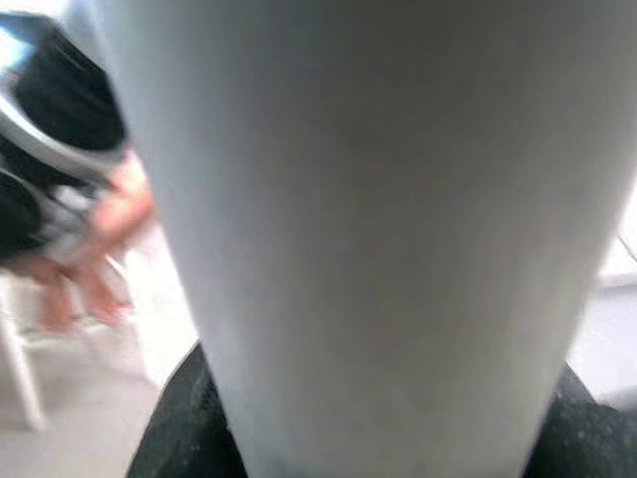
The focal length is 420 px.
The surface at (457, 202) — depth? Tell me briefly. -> That's 0.050 m.
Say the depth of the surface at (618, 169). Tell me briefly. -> 0.053 m, roughly.
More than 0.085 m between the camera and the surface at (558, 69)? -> No
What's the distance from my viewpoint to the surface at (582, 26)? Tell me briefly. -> Roughly 0.045 m from the viewpoint.
